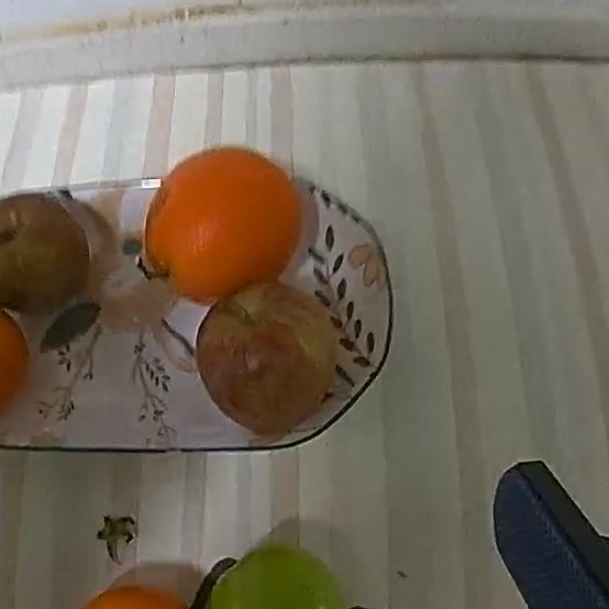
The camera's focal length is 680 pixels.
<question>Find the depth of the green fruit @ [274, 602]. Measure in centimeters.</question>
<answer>Somewhere near 26.0 cm.</answer>
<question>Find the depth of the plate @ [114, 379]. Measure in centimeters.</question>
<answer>Somewhere near 36.1 cm.</answer>
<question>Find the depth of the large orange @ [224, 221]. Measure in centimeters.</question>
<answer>Somewhere near 31.7 cm.</answer>
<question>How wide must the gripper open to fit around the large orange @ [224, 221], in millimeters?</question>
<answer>Looks like 73 mm.</answer>
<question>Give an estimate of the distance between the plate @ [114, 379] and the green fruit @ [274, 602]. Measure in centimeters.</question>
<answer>I'd say 15.3 cm.</answer>
